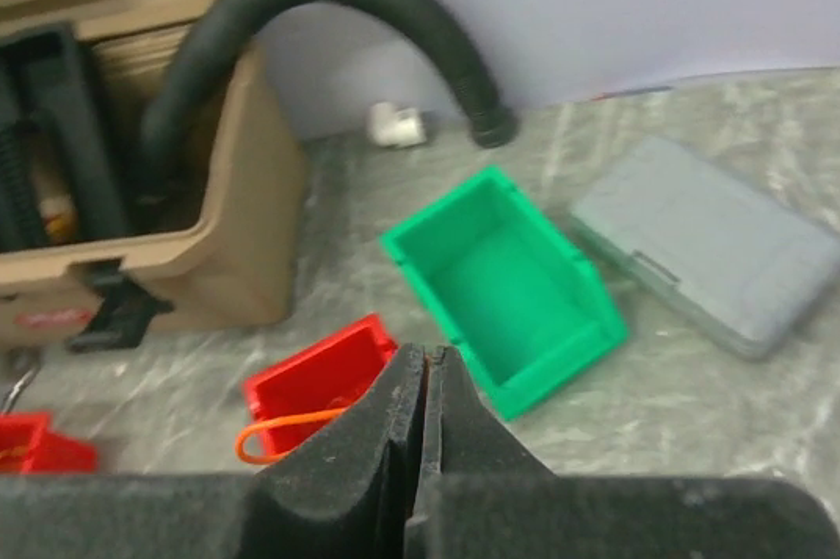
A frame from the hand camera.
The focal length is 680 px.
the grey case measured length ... 7.6 in
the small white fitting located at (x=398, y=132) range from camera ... 27.8 in
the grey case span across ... 4.7 in
